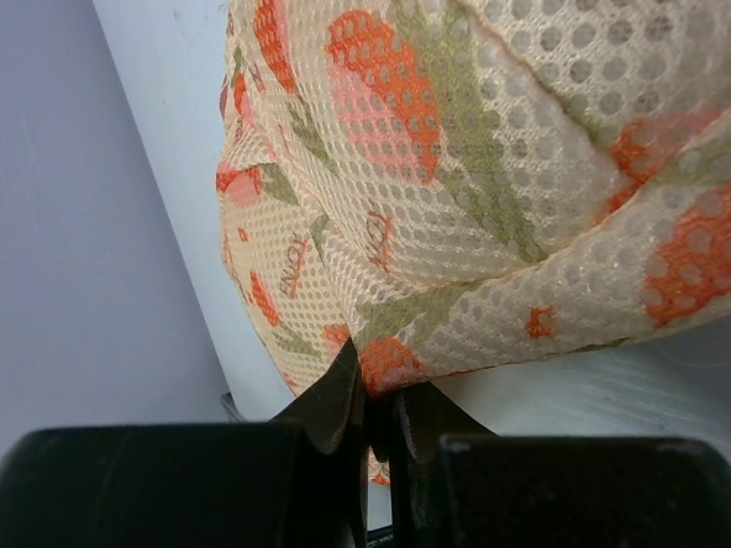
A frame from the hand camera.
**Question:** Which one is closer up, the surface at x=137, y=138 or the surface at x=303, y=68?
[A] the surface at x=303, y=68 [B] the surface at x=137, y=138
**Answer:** A

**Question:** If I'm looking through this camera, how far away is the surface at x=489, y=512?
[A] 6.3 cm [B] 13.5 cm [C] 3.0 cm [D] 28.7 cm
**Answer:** C

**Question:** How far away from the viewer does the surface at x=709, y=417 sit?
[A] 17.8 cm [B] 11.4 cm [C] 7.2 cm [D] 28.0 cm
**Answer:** B

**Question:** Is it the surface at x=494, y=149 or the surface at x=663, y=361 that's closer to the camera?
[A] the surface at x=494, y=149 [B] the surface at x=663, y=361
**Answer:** A

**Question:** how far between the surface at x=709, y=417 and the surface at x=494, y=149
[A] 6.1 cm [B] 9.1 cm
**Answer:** B

